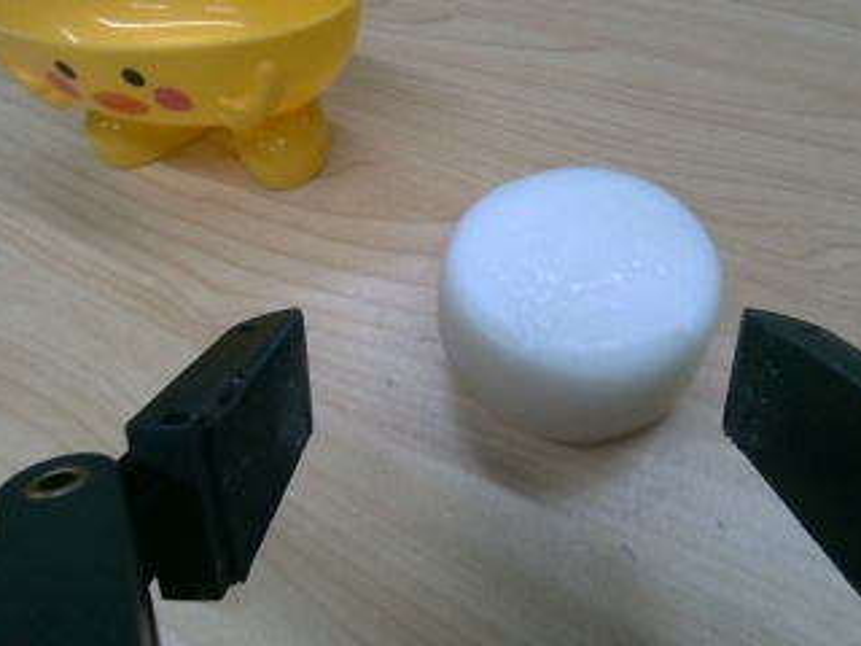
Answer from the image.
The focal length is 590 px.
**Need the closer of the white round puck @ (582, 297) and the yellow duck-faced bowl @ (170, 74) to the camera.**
Looks like the white round puck.

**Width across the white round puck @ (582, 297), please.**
About 60mm across.

